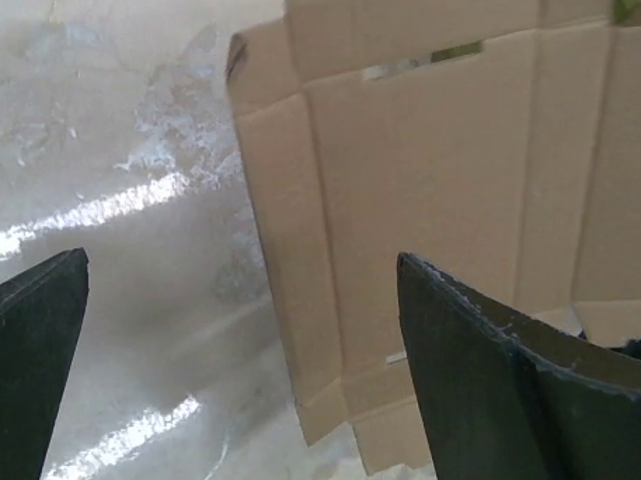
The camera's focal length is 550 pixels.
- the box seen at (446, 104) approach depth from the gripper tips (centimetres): 5.4
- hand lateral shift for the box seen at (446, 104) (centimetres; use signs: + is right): 6.6
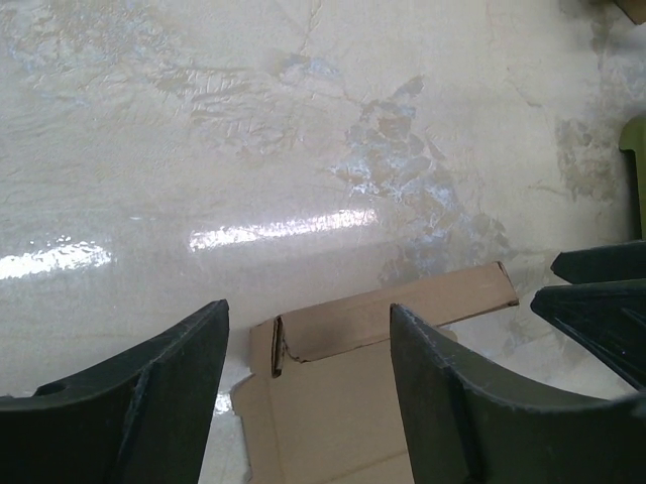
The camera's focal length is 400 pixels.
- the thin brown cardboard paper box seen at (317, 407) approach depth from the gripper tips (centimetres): 1.1
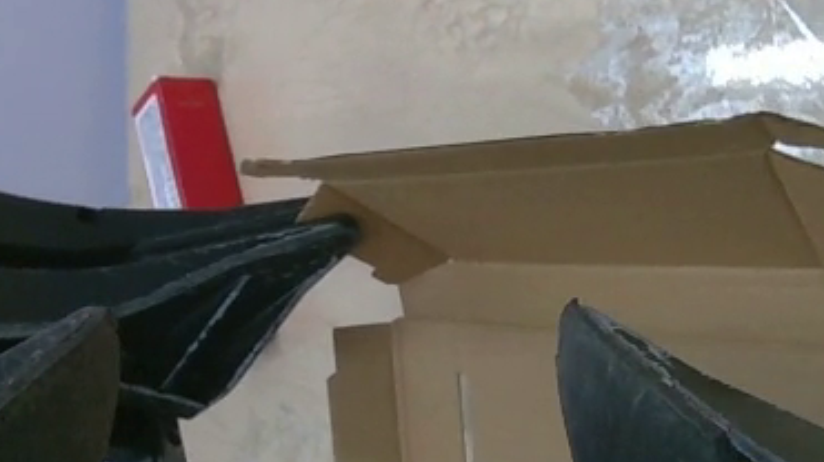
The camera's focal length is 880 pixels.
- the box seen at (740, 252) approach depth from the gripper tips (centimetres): 7.0
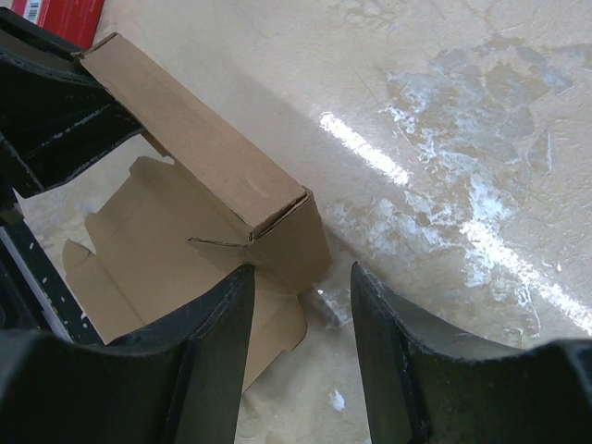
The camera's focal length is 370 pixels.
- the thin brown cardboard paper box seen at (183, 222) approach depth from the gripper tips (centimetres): 6.9
